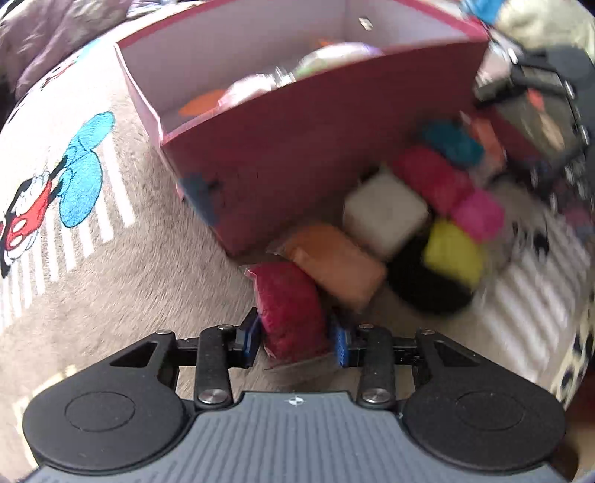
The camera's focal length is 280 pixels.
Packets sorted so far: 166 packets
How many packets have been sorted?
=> So far, 166 packets have been sorted.
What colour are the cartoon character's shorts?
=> The cartoon character's shorts are red.
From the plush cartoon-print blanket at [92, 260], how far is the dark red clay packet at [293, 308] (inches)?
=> 7 inches or so.
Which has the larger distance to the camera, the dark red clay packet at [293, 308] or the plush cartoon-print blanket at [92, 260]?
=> That's the plush cartoon-print blanket.
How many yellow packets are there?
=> One yellow packet
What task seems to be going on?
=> Small colourful packets seem to be getting picked up and put into a box.
